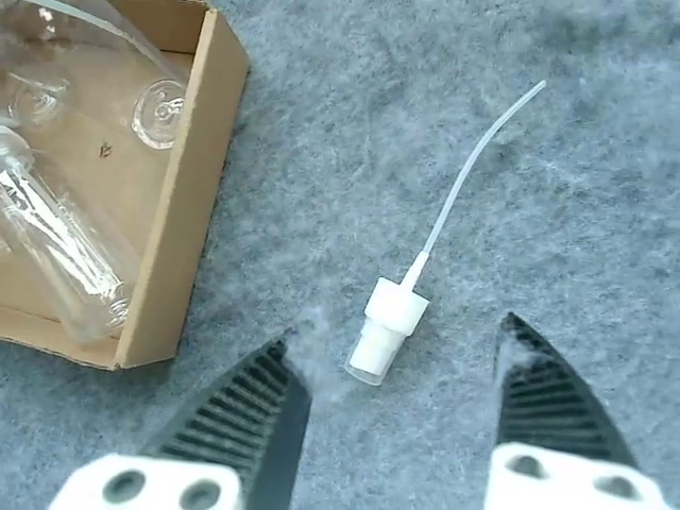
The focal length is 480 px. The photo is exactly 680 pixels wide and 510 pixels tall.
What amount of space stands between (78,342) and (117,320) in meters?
0.02

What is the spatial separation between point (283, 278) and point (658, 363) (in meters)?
0.16

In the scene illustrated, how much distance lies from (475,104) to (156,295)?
0.526 feet

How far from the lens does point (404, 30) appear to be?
22.5 centimetres

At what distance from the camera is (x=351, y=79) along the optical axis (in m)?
0.23

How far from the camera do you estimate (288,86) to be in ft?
0.77

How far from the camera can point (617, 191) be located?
7.83 inches

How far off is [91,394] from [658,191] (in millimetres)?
270

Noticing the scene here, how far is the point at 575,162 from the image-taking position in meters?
0.20

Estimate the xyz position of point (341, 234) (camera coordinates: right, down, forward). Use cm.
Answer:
(0.1, -0.9, 22.0)

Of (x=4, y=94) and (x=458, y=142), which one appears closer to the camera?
(x=458, y=142)

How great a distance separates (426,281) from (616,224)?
80mm

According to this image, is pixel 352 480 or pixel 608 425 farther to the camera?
pixel 352 480

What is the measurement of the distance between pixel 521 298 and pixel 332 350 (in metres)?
0.08

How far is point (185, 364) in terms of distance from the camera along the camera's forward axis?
0.23m

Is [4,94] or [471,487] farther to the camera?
[4,94]

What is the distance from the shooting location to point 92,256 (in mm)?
239

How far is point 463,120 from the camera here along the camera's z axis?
0.705 feet

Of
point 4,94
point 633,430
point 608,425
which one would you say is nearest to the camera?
point 608,425

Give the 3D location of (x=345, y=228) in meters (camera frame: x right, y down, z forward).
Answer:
(0.003, -0.011, 0.220)

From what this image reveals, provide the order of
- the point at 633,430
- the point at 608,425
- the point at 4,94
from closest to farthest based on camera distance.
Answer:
the point at 608,425 → the point at 633,430 → the point at 4,94

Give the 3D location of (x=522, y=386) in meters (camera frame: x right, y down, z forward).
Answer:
(0.037, 0.027, 0.097)

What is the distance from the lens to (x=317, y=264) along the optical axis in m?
0.22
